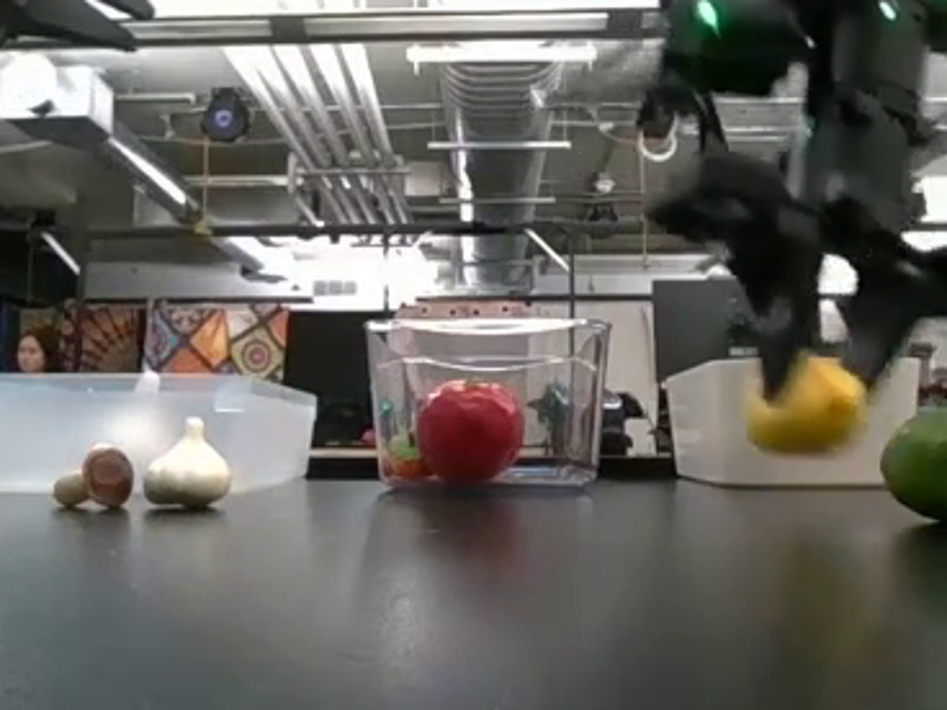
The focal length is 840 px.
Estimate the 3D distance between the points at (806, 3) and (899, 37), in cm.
5.0
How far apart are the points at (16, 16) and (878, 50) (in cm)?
51.4
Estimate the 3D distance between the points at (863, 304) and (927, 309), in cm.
3.0
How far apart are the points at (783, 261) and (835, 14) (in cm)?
13.7
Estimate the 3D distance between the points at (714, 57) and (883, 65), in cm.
7.8
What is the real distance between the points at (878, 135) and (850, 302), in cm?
8.4
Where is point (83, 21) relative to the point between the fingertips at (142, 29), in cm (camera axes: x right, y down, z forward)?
-3.7, -0.2, -0.8
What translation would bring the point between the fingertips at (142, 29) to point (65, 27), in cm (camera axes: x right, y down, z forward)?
-4.5, 0.5, -1.8
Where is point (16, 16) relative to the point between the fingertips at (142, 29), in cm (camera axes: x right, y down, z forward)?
-7.0, 0.4, -3.2
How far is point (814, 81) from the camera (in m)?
0.417
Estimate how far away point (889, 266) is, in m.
0.408
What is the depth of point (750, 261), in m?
0.407
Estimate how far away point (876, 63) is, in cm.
39.9
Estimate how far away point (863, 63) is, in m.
0.400
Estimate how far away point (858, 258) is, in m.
0.411
